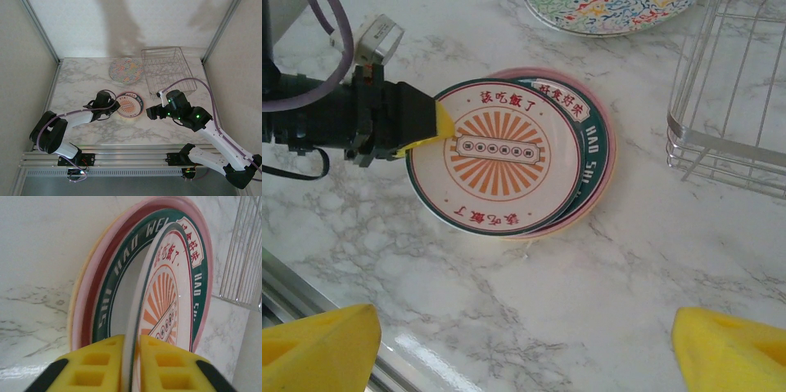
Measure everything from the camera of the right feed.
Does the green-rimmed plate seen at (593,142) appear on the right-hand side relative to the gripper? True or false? True
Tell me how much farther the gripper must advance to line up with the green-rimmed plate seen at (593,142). 0.26m
